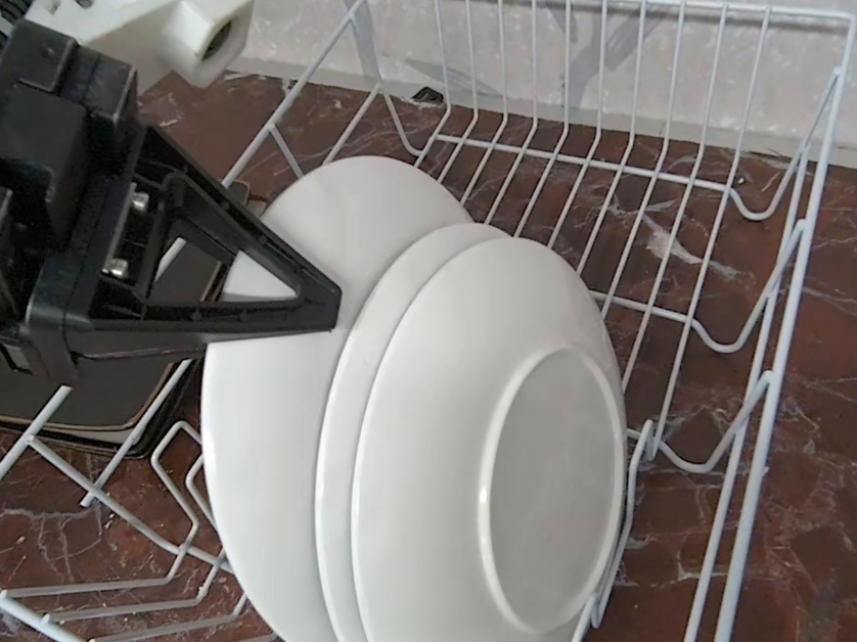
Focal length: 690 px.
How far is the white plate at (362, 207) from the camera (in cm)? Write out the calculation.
Real size ≈ 16.7 cm
Edge pixels: (250, 600), (372, 157)
Size in the image = √((372 − 250)² + (600 − 157)²) = 459 px
Depth = focal length × real size / size in the image = 690 × 16.7 / 459 = 25.1 cm
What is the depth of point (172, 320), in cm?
20.3
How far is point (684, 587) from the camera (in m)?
0.364
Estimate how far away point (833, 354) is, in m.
0.422
